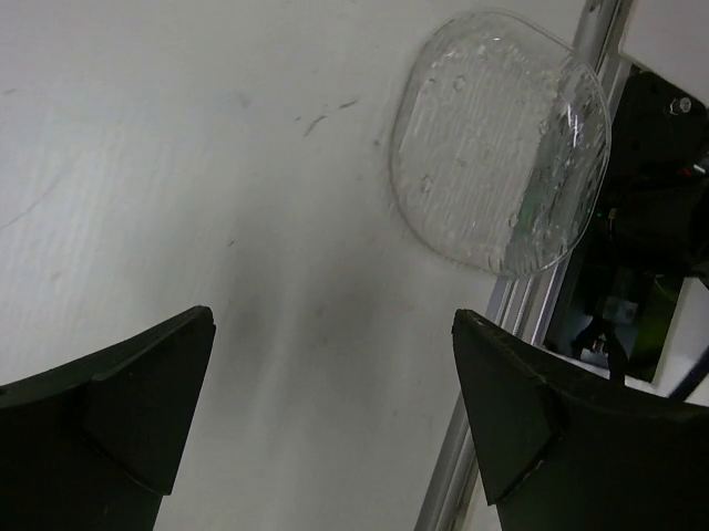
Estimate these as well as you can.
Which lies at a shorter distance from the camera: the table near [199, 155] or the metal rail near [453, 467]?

table

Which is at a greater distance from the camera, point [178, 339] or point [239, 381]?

point [239, 381]

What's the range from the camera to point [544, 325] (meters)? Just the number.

0.293

